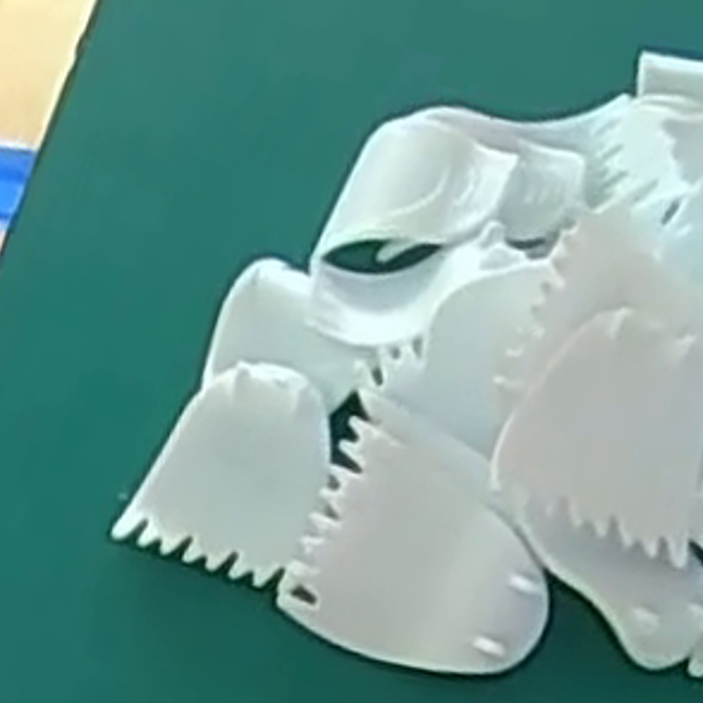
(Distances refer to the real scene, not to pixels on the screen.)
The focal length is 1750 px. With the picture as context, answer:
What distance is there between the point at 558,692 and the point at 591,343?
6.7 centimetres

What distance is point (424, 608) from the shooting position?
1.097 ft

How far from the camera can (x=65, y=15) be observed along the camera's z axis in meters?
1.355

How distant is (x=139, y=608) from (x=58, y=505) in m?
0.029

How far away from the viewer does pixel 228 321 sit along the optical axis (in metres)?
0.381

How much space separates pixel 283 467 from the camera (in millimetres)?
353

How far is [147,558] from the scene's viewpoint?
34.8 cm

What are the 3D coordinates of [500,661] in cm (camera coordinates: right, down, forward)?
(2.9, 5.9, 33.2)

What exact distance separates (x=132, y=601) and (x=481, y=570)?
0.069 metres

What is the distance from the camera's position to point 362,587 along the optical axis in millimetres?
336

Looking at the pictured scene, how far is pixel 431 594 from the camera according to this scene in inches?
13.17

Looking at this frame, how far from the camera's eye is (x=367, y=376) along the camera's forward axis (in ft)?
1.176

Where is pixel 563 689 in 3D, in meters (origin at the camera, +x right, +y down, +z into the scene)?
(0.040, 0.064, 0.332)

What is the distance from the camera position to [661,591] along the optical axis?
1.092 ft

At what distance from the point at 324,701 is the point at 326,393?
0.215ft

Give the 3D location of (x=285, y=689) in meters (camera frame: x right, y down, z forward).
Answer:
(-0.012, 0.065, 0.332)

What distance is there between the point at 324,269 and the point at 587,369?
0.246 feet

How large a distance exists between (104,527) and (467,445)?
2.94 inches
